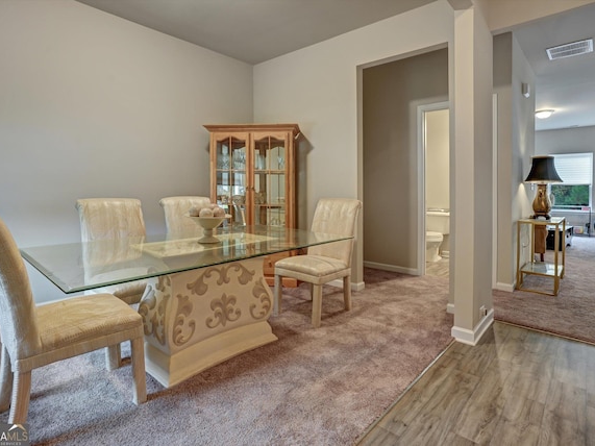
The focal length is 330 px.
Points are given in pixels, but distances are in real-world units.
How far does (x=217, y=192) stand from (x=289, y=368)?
2.38 m

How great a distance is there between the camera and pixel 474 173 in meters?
2.28

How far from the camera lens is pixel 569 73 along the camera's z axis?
467 cm

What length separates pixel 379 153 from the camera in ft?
14.9

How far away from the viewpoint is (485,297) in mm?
2579

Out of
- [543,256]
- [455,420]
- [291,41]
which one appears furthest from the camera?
[543,256]

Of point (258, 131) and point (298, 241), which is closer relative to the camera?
point (298, 241)

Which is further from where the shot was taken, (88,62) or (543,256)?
(543,256)

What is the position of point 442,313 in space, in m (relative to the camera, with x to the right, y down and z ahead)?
(1.25, 0.78, 2.89)

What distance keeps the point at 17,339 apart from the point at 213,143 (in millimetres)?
2819

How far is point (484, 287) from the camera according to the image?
8.34ft

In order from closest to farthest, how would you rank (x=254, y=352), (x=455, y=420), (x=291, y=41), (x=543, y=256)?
(x=455, y=420) → (x=254, y=352) → (x=291, y=41) → (x=543, y=256)

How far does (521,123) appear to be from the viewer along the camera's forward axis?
12.7ft

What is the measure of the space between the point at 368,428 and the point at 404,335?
108 cm

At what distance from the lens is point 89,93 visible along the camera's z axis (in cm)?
305

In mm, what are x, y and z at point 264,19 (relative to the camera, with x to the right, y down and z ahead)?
(-324, -1975, 3225)

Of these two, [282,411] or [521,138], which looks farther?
[521,138]

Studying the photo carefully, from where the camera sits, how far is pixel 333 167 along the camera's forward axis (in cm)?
374

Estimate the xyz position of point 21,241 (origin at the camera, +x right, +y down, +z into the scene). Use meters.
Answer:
(-2.29, 0.15, 2.74)

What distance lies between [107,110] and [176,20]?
111 centimetres

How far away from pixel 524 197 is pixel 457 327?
264 centimetres

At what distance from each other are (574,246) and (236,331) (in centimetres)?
720

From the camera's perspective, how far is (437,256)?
5.10 meters
